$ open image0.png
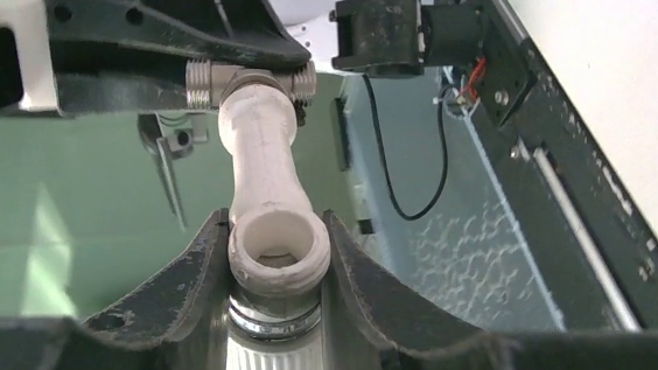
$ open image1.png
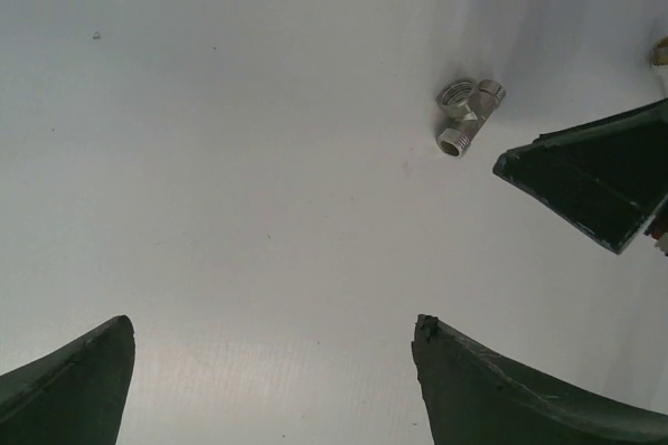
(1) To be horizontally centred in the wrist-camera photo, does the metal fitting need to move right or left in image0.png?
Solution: Right.
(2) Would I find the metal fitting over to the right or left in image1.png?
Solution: Right.
